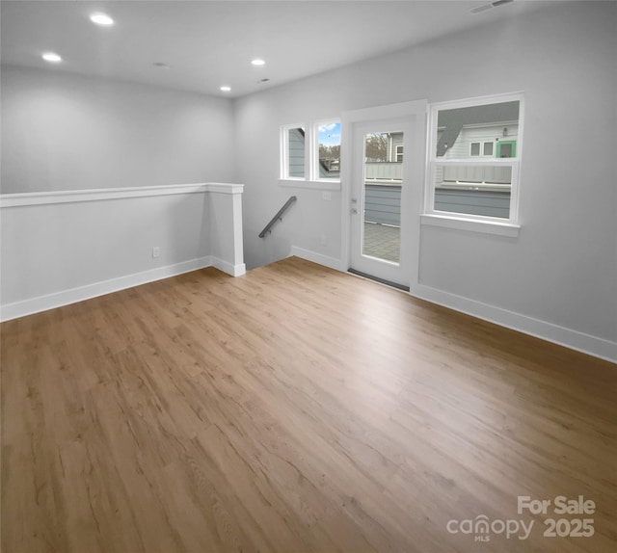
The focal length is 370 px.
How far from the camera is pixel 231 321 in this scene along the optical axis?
3.59 m

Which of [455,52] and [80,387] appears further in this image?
[455,52]

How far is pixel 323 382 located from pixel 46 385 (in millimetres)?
1949

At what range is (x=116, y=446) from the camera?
2.00 m

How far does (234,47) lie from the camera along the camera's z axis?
3.83 meters

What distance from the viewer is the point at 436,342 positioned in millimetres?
3160

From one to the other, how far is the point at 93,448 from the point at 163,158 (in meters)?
5.11

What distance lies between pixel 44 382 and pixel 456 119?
436 cm

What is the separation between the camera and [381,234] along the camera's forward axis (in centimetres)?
470

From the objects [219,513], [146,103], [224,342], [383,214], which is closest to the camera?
[219,513]

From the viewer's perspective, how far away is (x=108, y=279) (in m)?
4.37

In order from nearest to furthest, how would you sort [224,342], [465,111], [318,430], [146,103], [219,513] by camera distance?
[219,513]
[318,430]
[224,342]
[465,111]
[146,103]

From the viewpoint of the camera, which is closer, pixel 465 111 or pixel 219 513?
pixel 219 513

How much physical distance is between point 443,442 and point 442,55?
11.6 feet

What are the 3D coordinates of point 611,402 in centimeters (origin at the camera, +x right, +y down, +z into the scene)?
(196, 81, 237)

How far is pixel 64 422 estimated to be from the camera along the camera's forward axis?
86.4 inches

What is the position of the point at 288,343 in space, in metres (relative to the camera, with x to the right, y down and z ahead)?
(-0.17, 0.58, 3.15)

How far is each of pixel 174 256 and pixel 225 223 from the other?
829 mm

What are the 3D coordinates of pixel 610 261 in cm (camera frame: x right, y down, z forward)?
(232, -11, 281)

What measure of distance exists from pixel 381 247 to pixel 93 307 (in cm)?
345

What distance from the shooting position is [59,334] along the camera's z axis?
3.34m

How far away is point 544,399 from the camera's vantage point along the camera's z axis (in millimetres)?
2396

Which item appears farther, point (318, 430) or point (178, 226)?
point (178, 226)
